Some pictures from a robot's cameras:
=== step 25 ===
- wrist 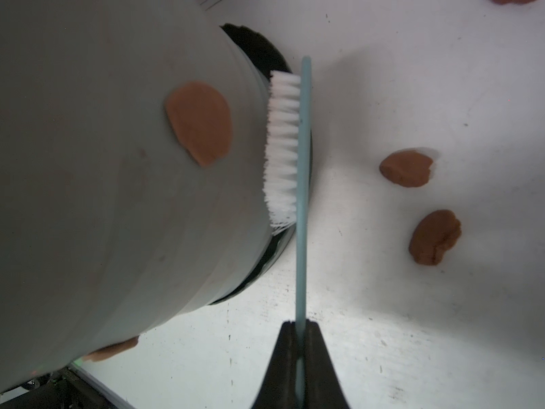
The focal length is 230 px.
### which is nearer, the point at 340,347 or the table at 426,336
The table at 426,336.

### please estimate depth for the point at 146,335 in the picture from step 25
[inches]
About 10.5 inches.

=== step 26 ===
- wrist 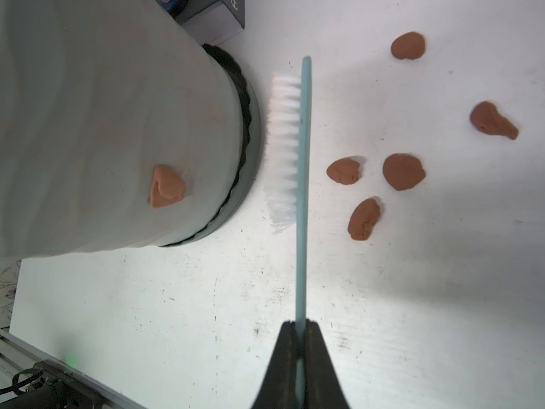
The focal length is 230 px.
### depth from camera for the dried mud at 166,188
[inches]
About 6.9 inches.

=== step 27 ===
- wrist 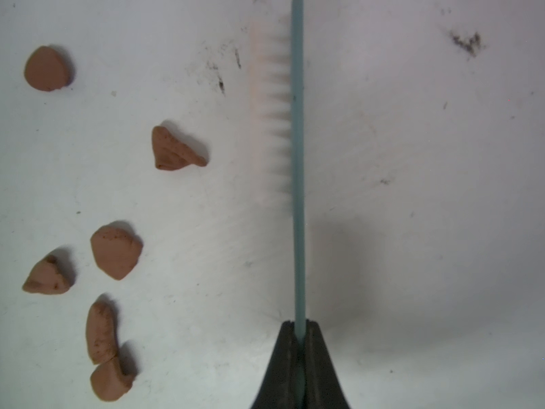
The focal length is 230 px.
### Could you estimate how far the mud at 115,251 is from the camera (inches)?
About 5.0 inches.

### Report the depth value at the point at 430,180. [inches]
About 3.5 inches.

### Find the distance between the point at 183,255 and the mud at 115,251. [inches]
About 1.4 inches.

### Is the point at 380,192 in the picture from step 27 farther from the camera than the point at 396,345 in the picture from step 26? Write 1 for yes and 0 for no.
0

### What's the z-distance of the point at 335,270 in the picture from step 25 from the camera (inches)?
About 6.1 inches.

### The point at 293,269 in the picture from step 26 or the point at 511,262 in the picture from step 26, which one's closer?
The point at 511,262 in the picture from step 26.

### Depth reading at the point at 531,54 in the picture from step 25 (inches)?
About 4.2 inches.

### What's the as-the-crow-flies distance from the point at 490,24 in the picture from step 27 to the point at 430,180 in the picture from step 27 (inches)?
About 2.4 inches.

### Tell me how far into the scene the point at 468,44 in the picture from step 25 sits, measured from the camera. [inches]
About 4.8 inches.

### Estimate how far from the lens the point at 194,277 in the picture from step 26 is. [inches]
About 10.3 inches.

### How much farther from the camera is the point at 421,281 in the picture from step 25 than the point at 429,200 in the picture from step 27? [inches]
1.5 inches.

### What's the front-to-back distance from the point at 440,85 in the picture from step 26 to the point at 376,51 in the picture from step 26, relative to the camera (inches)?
About 1.1 inches.

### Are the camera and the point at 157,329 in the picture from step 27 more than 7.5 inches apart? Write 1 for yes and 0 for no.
0

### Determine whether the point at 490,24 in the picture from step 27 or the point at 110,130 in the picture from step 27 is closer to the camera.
The point at 490,24 in the picture from step 27.

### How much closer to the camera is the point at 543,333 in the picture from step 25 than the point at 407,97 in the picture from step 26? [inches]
2.8 inches.

